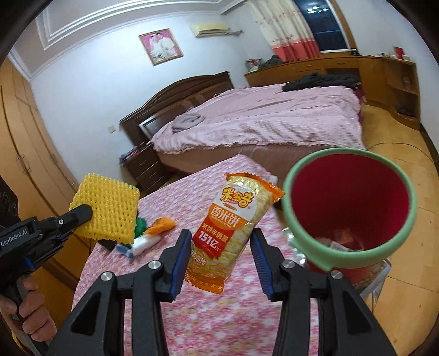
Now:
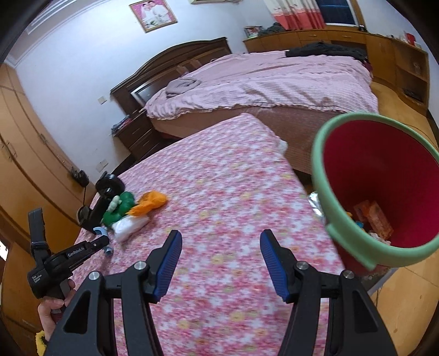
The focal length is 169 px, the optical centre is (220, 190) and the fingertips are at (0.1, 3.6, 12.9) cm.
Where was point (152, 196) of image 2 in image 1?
[163, 221]
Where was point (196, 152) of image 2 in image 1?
[198, 188]
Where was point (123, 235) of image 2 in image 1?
[138, 249]
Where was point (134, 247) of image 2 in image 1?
[147, 259]
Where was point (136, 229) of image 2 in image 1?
[149, 246]
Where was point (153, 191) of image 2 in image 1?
[164, 218]
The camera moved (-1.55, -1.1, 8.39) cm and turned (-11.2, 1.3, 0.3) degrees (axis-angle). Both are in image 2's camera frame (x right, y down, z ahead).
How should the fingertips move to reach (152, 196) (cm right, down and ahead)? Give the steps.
Same point in image 1: (163, 221)
Lens distortion: small
Without the rotation = (163, 221) rotated by (11.2, -1.3, -0.3) degrees = (160, 188)
Disparity in x = 160 - 152 = 8 px, too small to triangulate
Depth by eye: about 27.0 cm
Right of the camera: about -11.5 cm
Down from the camera: about 1.0 cm
From the fingertips = (right, down, depth) - fingertips = (-11.5, 1.0, 27.0) - (0.1, 3.6, 12.9) = (-11.6, -2.6, 14.1) cm
Would the fingertips close on that exact spot? no
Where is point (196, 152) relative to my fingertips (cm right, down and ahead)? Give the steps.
Same point in image 1: (198, 188)
Lens distortion: small
Without the rotation = (198, 188) rotated by (11.2, -1.3, -0.3) degrees = (193, 155)
Disparity in x = 193 - 196 = -3 px, too small to triangulate
Depth by eye: about 35.1 cm
Right of the camera: about -5.1 cm
Down from the camera: about -8.1 cm
From the fingertips = (right, down, depth) - fingertips = (-5.1, -8.1, 35.1) - (0.1, 3.6, 12.9) = (-5.2, -11.7, 22.2) cm
Would the fingertips close on that exact spot? no
